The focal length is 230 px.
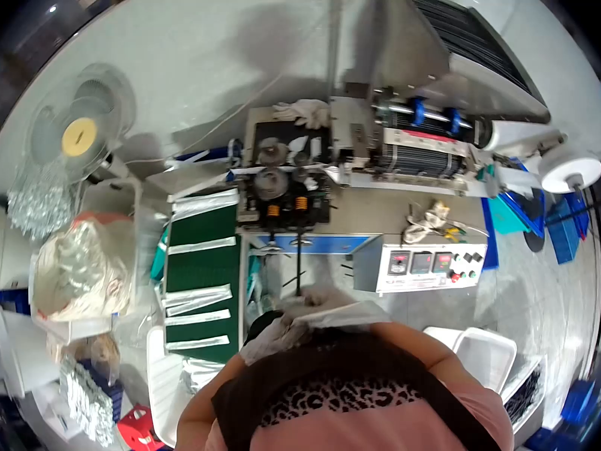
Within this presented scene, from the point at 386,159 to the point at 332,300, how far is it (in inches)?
16.56

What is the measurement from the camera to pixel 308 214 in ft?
2.15

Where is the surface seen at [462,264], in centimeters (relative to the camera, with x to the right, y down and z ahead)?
(57.4, 12.7, 66.1)

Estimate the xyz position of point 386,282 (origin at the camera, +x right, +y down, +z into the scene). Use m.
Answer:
(0.278, 0.180, 0.688)

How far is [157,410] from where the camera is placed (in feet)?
2.14

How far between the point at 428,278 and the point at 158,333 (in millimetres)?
1106

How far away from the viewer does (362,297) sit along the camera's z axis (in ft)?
3.69

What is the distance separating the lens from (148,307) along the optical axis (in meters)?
1.15

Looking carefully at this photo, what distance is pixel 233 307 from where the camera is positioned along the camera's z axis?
2.433 ft

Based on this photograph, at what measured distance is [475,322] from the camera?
108.9cm

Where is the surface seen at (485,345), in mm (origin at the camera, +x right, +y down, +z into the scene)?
(1101, 670, 886)

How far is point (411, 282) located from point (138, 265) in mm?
1145

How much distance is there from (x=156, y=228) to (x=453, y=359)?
1.34m

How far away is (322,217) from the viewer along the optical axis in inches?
26.24

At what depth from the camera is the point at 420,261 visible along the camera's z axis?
66.6cm

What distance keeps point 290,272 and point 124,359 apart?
4.433 feet

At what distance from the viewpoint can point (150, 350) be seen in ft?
2.41
